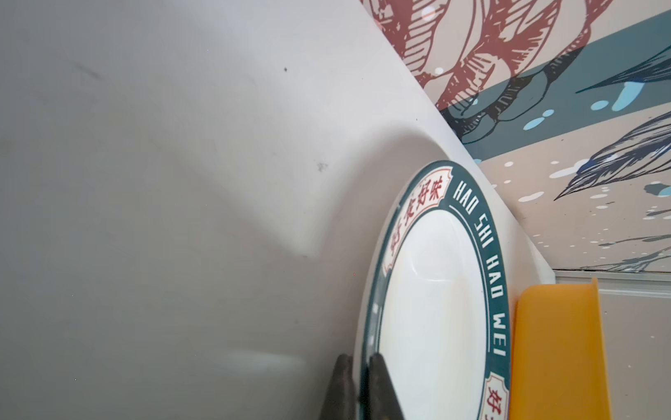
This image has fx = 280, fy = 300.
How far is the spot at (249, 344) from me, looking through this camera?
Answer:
About 3.0 inches from the camera.
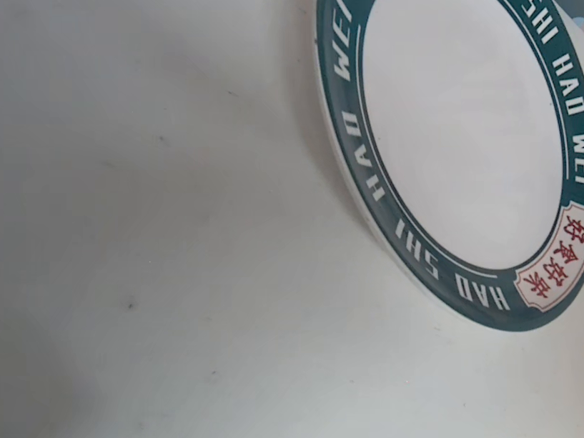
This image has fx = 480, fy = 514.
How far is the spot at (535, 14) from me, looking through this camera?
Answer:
About 9.5 inches from the camera.
